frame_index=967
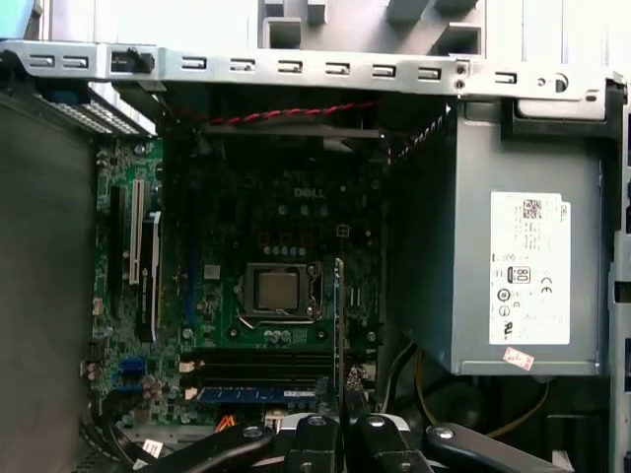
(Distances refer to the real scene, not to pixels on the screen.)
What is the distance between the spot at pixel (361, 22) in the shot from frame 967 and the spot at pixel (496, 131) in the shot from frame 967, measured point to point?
Roughly 0.212 m.
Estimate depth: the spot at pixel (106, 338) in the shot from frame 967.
Roughly 0.329 m.
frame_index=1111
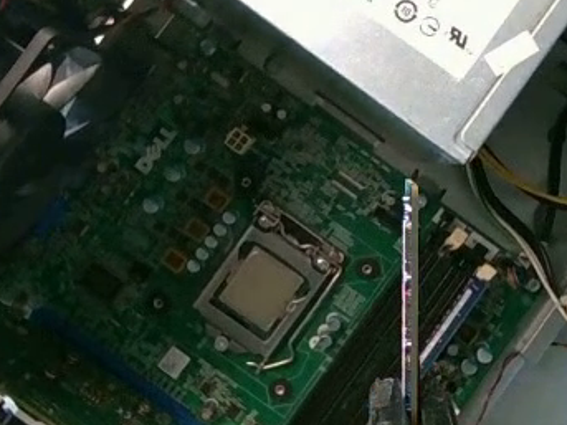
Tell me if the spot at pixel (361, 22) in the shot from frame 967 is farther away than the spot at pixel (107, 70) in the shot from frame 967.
Yes.
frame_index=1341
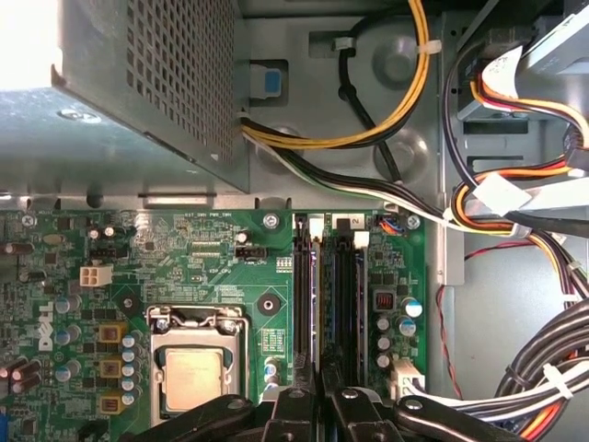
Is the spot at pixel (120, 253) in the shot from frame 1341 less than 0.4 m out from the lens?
Yes.
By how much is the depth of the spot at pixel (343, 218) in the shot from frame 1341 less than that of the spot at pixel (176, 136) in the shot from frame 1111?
0.166 m.
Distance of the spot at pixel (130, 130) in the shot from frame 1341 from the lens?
Roughly 0.072 m.
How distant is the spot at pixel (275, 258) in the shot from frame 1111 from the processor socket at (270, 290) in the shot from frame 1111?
Roughly 0.016 m.
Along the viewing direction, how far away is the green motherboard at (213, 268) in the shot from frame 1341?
Roughly 0.192 m.
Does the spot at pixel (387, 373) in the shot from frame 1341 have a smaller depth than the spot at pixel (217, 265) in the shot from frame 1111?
Yes.
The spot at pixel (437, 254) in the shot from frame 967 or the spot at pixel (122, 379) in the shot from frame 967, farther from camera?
The spot at pixel (122, 379) in the shot from frame 967.
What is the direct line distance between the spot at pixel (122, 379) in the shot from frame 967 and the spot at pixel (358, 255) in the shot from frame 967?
Roughly 0.226 m.
